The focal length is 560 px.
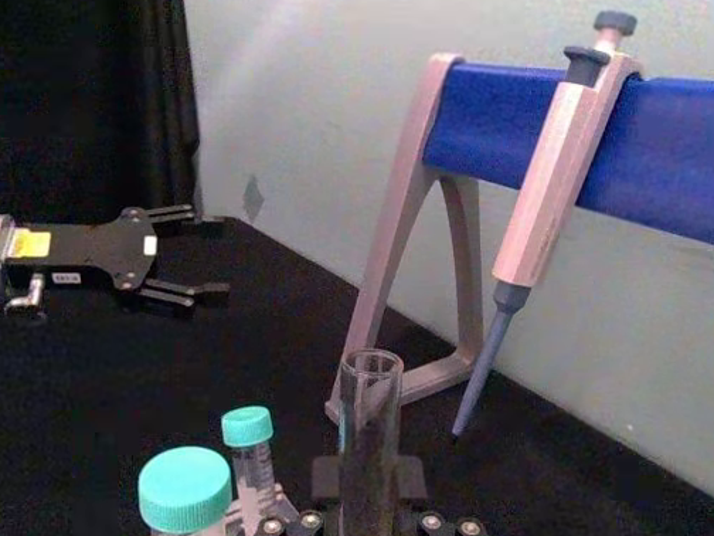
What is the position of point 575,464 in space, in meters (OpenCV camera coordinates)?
(0.162, 0.146, 0.409)

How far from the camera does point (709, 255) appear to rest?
14.52 inches

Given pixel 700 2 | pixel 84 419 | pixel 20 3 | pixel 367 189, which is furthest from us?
pixel 20 3

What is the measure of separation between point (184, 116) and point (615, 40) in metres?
0.849

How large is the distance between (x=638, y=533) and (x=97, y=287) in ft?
1.307

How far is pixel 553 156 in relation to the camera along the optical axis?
0.277m

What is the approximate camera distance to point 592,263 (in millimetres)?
436

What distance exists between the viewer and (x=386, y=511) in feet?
0.467

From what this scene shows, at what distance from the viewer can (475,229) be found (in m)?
0.448

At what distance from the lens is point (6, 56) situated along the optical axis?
2.735 feet

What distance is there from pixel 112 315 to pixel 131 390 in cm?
15.6

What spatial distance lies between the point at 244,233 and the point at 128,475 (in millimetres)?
527

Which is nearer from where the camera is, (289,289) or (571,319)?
(571,319)

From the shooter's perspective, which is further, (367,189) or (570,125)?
(367,189)

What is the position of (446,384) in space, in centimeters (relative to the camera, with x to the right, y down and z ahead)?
(8.0, 10.5, 49.5)

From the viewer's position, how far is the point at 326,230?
2.401 ft

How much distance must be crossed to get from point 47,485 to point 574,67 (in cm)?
40.6

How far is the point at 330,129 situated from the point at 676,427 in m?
0.477

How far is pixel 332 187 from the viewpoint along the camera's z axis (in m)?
0.704

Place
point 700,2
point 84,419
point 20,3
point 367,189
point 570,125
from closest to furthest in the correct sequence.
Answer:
1. point 570,125
2. point 700,2
3. point 84,419
4. point 367,189
5. point 20,3

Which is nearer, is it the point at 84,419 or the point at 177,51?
the point at 84,419

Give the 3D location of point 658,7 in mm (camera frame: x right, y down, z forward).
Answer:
(192, -166, 368)

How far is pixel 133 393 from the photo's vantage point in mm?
467
